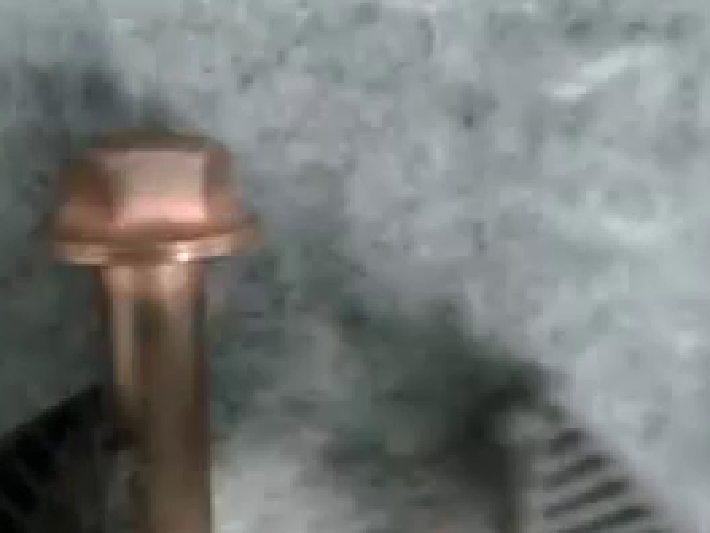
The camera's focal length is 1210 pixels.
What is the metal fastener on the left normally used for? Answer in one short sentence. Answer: It is used to fasten parts together.
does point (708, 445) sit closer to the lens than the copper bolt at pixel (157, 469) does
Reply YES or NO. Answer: NO.
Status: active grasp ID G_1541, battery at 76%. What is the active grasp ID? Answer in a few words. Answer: G_1541
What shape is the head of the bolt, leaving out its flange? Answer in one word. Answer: Hexagonal
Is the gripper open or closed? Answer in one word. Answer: Open
